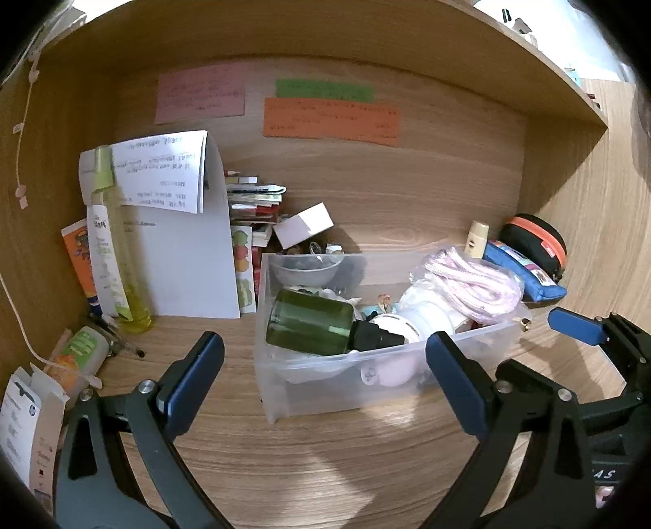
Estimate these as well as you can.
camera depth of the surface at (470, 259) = 24.1 cm.
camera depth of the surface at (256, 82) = 28.5 cm.
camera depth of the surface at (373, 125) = 33.8 cm.
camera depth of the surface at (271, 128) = 32.1 cm.
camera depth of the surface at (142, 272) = 24.7 cm.
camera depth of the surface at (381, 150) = 35.7 cm.
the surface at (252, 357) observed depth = 23.4 cm.
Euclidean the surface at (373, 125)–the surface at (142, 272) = 38.3 cm.
